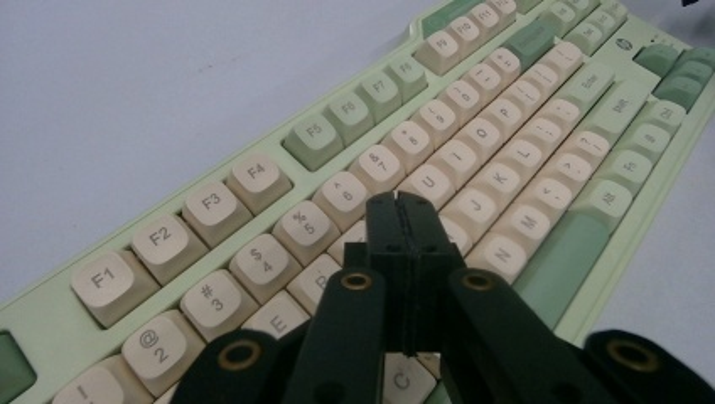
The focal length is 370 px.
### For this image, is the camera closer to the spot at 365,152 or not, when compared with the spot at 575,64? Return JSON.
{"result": true}

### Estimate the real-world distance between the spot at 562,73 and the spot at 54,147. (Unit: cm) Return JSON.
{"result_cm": 25.9}

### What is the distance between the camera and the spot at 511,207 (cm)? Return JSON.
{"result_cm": 14.5}

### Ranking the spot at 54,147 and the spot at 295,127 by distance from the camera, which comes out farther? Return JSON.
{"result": "spot at 54,147"}

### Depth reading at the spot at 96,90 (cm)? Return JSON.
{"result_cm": 20.1}

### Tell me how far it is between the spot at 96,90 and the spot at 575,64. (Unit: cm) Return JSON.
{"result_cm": 26.1}

